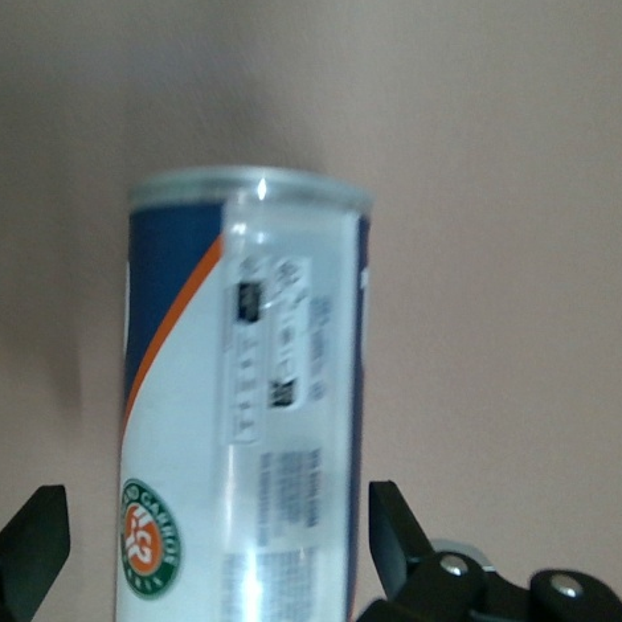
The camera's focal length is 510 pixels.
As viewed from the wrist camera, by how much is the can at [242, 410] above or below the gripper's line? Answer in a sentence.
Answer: According to the wrist camera, the can at [242, 410] sits relative to the claw's center line at 4.0 cm up.
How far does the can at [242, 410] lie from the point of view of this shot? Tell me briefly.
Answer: The scene depth at the can at [242, 410] is 12.1 cm.
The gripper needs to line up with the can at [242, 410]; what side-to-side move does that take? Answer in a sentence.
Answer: Taken left-right from the claw, the can at [242, 410] is located 0.8 cm right.
